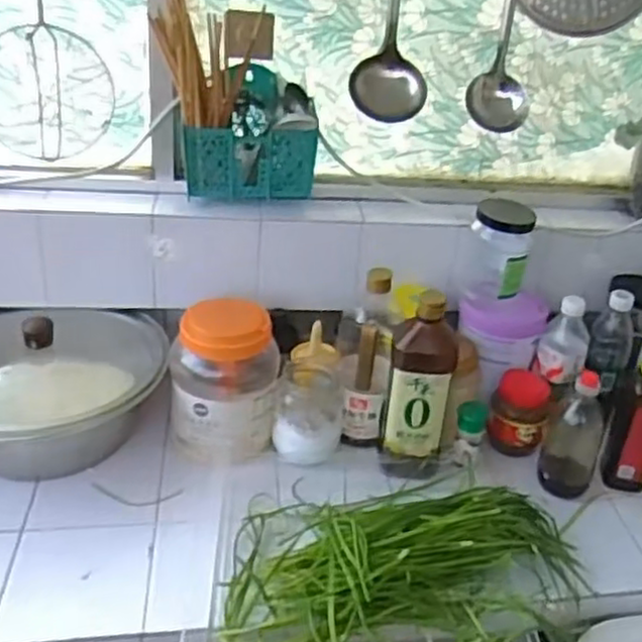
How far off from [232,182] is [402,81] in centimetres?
27.7

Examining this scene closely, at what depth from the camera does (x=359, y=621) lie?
0.79 meters

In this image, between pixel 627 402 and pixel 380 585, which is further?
pixel 627 402

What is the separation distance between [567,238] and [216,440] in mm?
647

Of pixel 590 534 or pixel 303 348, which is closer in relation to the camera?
pixel 590 534

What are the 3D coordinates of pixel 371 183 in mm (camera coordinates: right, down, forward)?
(79, -213, 1112)

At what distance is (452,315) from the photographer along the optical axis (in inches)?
43.17

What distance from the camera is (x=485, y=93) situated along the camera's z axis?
1042mm

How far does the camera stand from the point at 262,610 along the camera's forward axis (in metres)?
0.80

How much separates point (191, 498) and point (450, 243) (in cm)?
50.9

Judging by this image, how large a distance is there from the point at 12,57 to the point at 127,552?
0.65m

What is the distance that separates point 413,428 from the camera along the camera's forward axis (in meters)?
0.97

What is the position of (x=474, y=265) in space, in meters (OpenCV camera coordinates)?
(0.232, -0.083, 1.080)

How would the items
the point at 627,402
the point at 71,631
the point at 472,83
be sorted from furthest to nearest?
the point at 472,83 → the point at 627,402 → the point at 71,631

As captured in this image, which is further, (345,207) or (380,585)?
(345,207)

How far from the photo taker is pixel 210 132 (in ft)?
3.22

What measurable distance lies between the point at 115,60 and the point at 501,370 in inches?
27.63

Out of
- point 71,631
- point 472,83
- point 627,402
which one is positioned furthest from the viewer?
point 472,83

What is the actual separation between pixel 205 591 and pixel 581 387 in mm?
521

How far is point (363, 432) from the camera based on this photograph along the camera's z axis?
1.04m

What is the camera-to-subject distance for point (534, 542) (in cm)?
86.4

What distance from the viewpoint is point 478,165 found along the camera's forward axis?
115.8 centimetres

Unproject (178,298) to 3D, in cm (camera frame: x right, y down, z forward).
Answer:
(-20.9, -3.5, 109.6)
